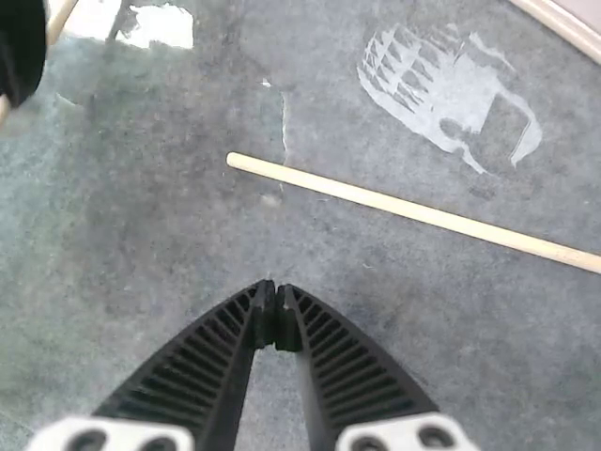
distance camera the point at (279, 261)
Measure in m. It's roughly 0.164 m from the lens.
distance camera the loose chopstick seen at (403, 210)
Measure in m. It's roughly 0.162 m from the lens.
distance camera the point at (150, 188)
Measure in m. It's roughly 0.177 m from the lens.
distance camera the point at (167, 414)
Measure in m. It's roughly 0.081 m from the lens.
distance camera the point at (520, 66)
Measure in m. It's roughly 0.167 m from the lens.
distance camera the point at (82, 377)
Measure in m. It's roughly 0.166 m from the lens.
